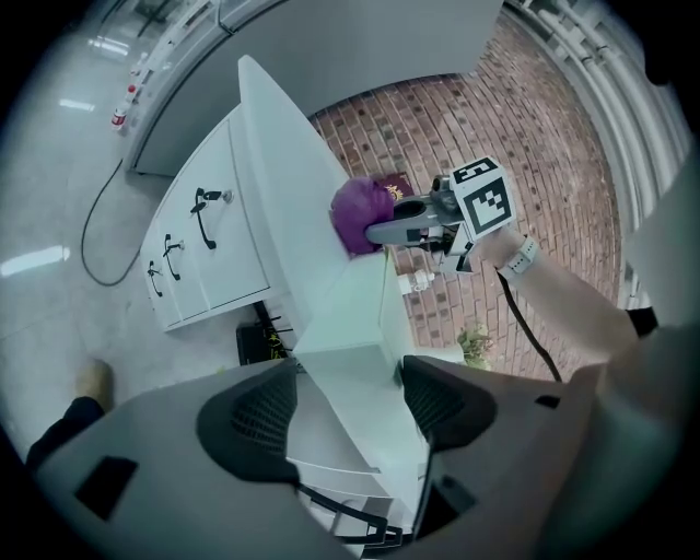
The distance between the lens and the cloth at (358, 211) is 0.214 m.
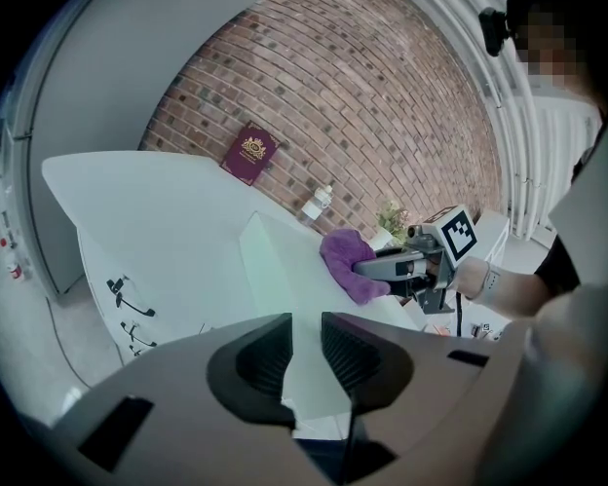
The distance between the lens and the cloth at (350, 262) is 0.214 m.
